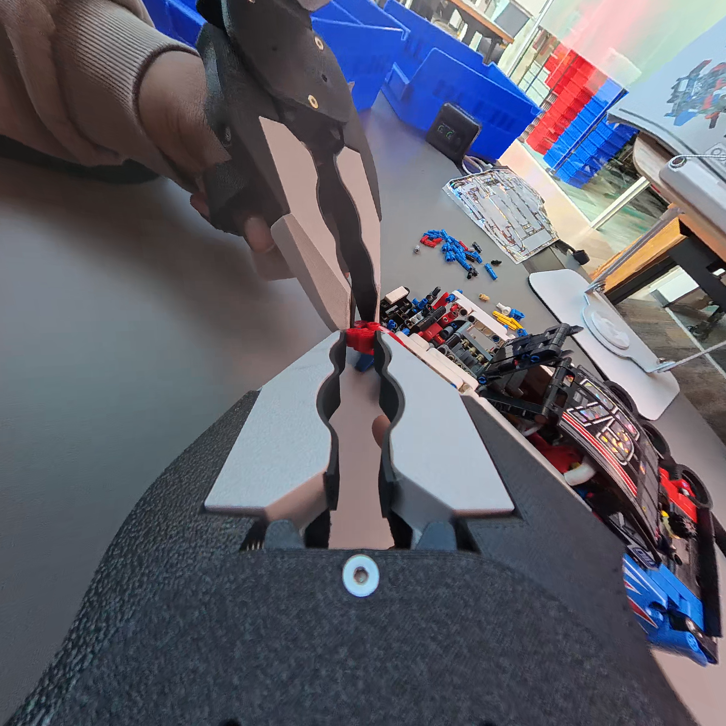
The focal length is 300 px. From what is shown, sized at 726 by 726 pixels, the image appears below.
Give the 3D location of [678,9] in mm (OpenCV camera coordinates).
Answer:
(2985, -3339, 2878)

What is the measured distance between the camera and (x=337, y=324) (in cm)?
15.1

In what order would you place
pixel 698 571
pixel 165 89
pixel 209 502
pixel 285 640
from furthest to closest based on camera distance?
pixel 698 571 → pixel 165 89 → pixel 209 502 → pixel 285 640

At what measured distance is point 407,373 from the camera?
10.4 centimetres

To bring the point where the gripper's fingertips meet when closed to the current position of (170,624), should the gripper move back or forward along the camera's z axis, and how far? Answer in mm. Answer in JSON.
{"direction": "back", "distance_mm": 108}

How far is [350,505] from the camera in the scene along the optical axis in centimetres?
17.1

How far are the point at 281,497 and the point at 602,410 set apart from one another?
21.1 centimetres

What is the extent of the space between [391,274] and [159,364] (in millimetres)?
211

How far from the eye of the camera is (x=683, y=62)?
32.6 cm

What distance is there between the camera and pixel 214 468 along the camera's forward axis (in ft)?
0.234

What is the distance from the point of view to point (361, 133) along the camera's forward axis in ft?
0.584

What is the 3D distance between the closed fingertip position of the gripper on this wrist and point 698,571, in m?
0.248

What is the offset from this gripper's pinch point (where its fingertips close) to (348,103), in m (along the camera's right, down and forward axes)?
(-0.008, -0.127, 0.014)

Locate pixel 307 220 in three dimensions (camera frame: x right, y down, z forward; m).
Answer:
(-0.025, -0.064, 0.136)

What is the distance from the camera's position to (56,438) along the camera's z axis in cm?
13.6

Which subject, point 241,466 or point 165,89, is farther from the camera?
point 165,89

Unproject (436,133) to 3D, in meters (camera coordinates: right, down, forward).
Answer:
(0.127, -0.398, 0.529)

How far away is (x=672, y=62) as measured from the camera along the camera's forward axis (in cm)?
33.5

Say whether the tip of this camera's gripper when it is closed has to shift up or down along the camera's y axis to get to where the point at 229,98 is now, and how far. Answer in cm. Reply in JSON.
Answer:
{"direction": "up", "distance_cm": 8.8}

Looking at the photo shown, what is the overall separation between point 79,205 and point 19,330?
102mm

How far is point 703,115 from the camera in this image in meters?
0.301

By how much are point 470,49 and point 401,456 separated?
90.4 centimetres

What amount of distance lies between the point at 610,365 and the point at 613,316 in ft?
0.413

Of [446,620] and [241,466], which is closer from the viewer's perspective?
[446,620]

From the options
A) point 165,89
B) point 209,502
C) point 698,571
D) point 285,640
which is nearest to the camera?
point 285,640

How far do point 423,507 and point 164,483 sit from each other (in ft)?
0.190
